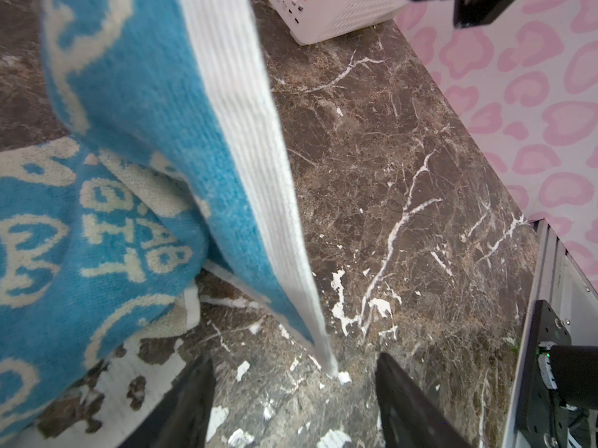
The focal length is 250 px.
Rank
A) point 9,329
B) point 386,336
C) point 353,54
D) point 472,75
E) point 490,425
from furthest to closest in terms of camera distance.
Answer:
point 472,75, point 353,54, point 490,425, point 386,336, point 9,329

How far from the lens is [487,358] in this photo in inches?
11.51

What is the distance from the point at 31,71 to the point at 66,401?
187 millimetres

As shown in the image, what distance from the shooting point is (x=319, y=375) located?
7.36 inches

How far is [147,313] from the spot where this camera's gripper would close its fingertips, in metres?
0.077

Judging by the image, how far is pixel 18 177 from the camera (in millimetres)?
126

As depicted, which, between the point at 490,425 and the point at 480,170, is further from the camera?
the point at 480,170

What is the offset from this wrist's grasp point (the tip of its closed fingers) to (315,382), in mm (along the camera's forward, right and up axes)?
(90, 15, -57)

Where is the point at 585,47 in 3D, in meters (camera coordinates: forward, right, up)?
(0.403, 0.445, 0.258)

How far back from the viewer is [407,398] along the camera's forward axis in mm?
70

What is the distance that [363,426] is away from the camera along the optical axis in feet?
0.629

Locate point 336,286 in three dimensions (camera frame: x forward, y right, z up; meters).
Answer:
(0.220, 0.032, -0.051)

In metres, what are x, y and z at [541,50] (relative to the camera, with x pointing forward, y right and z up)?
(0.431, 0.405, 0.272)

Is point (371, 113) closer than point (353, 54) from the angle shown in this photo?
Yes

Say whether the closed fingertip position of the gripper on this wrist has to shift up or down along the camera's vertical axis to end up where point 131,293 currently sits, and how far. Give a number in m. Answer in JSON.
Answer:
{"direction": "up", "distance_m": 0.020}

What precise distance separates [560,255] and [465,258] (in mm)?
332

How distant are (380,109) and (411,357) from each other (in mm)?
287

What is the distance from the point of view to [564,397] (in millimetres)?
305

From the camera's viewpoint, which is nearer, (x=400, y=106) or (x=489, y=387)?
(x=489, y=387)

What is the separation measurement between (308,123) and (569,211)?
569 mm

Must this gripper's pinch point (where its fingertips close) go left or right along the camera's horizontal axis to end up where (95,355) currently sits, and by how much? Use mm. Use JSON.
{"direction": "left", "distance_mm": 89}

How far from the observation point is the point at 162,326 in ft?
0.476

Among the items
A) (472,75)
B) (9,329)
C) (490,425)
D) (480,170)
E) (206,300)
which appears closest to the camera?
(9,329)

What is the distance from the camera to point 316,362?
189 mm

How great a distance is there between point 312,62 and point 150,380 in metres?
0.329

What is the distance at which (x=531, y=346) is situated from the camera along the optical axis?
0.337 m

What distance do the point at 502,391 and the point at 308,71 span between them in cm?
40.6
